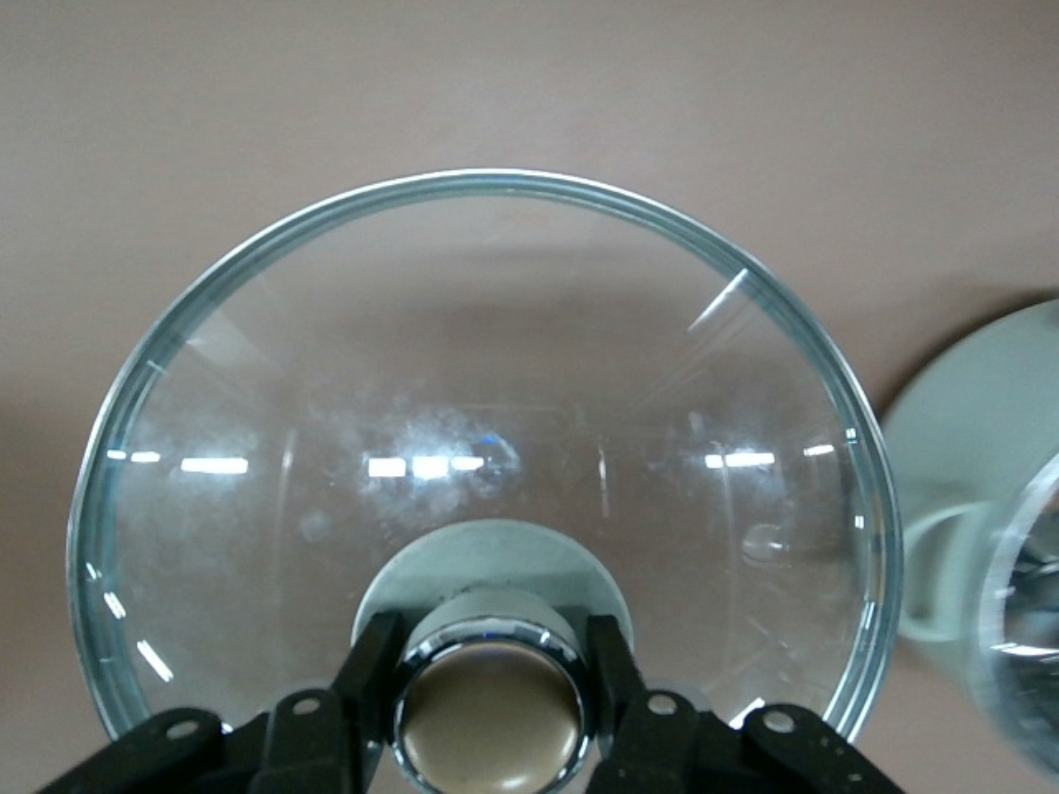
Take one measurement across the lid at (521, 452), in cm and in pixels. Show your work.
Physical span ≈ 21.9 cm
Opposite edges: (87, 451), (881, 453)
Apparent span = √((881 − 87)² + (453 − 451)²) = 794 px
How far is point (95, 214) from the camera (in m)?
0.366
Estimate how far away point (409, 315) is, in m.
0.305
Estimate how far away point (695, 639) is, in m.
0.344
